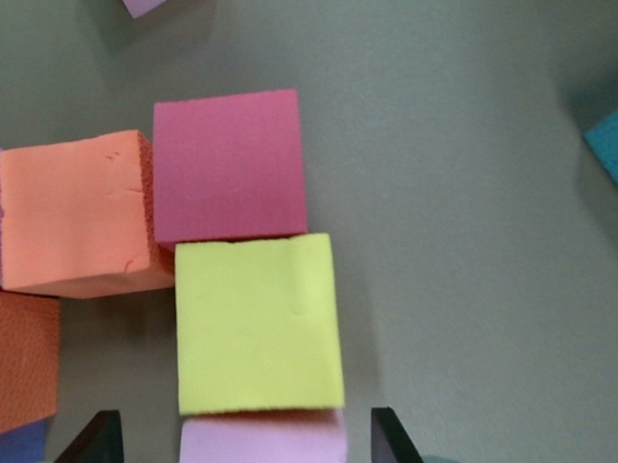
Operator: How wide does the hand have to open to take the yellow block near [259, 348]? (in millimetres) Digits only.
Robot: 58
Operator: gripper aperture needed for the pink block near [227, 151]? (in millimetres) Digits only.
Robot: 57
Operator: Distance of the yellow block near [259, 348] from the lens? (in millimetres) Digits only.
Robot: 153
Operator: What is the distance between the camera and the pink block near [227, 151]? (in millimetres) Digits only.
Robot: 165
